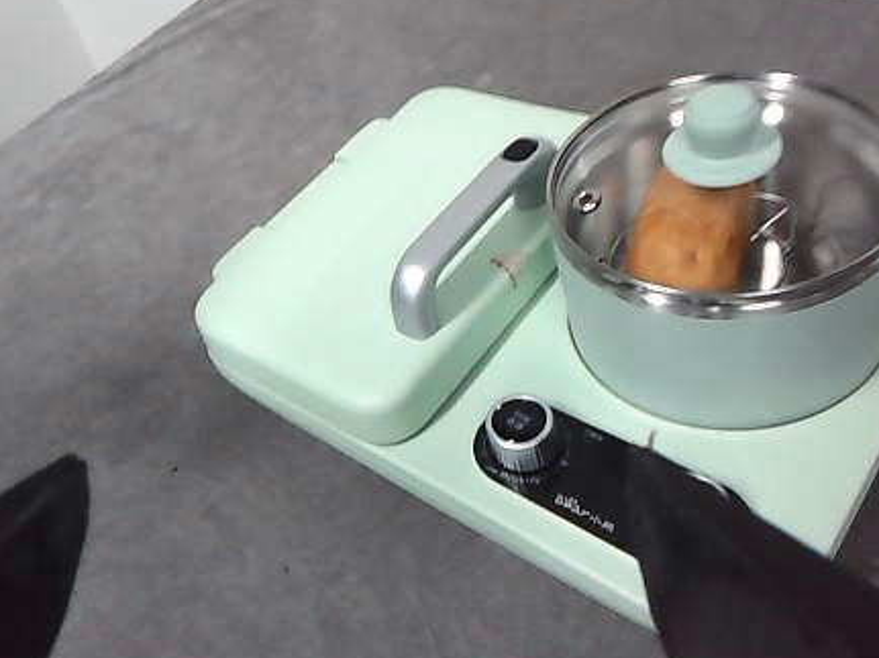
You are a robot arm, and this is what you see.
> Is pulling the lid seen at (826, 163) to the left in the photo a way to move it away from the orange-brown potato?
no
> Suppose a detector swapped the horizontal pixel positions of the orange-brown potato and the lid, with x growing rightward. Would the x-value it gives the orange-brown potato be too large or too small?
too large
